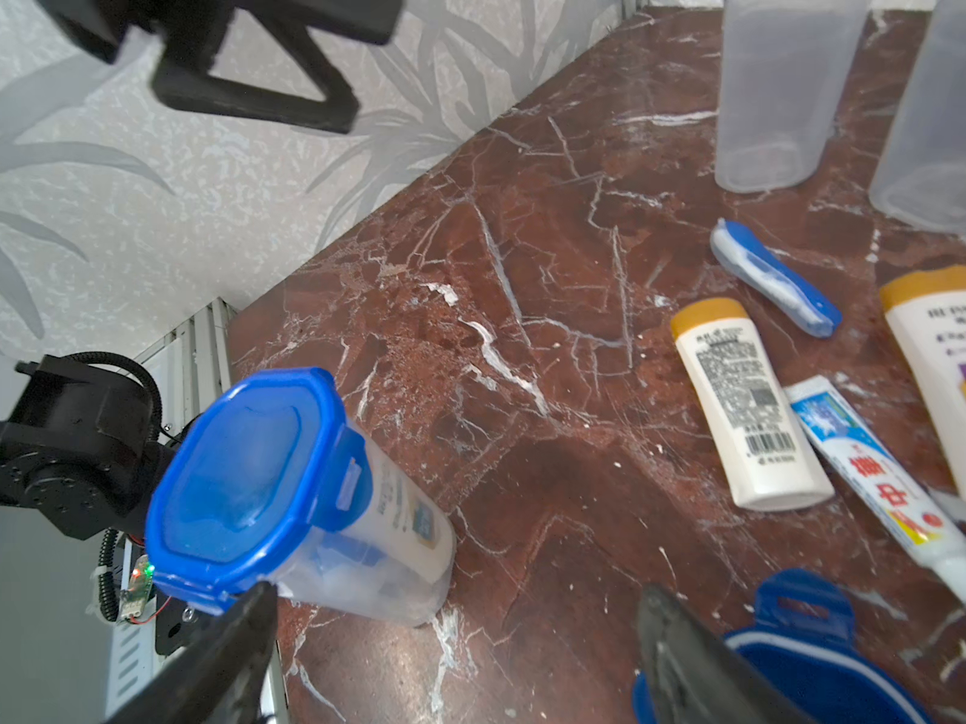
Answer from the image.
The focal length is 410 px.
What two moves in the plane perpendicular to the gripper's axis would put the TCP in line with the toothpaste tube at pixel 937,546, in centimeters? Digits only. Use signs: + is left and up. [-19.4, -4.6]
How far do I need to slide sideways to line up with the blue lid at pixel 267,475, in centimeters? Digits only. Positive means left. 6.9
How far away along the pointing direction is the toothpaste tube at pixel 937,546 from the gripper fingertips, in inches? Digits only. 2.2
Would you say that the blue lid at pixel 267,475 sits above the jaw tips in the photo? yes
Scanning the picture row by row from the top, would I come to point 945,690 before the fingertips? no
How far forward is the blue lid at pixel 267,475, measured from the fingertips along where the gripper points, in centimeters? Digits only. 5.3
